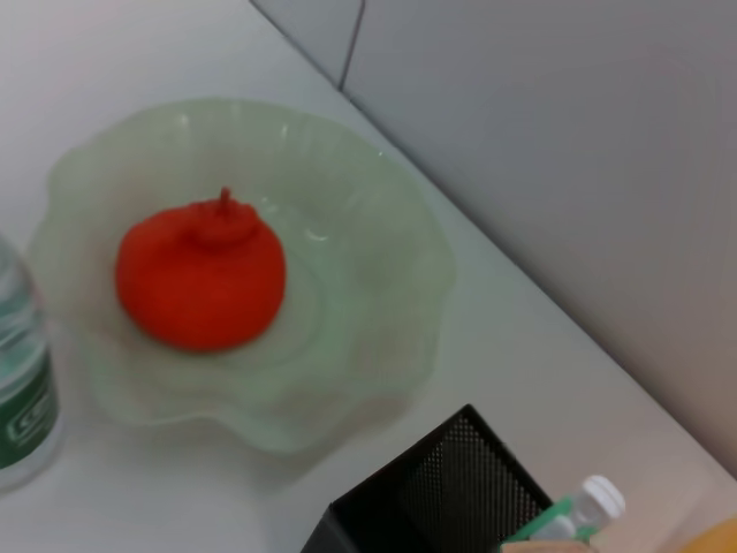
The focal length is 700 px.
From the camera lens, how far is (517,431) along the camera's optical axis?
40.4 centimetres

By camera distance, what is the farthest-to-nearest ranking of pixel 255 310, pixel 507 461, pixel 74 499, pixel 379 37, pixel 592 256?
pixel 379 37 > pixel 592 256 > pixel 255 310 > pixel 74 499 > pixel 507 461

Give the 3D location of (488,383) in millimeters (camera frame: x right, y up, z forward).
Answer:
(68, -63, 419)

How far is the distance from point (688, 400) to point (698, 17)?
0.223 meters

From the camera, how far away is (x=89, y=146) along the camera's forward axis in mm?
378

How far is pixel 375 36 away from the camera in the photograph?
0.478m

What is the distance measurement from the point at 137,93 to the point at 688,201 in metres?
0.361

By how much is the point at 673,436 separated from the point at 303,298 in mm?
240

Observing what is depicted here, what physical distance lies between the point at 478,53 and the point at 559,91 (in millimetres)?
59

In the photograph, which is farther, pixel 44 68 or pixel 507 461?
pixel 44 68

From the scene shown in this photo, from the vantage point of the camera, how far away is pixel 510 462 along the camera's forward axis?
269 millimetres

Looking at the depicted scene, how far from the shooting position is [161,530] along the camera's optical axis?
324 mm

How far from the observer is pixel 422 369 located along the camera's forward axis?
38.2cm

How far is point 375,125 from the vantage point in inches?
20.58

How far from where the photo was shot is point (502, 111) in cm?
42.4

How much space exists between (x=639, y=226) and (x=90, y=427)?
0.309 metres

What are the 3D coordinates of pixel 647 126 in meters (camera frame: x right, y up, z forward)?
(0.139, 0.078, 0.360)

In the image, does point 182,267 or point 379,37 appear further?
point 379,37

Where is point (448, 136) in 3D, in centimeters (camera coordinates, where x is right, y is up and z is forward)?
(4.8, 9.5, 46.6)

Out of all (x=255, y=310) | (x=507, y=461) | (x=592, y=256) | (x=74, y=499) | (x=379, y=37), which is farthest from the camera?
(x=379, y=37)

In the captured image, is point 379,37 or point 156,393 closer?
point 156,393

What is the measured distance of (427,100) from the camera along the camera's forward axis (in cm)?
46.7

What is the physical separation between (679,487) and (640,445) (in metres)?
0.031
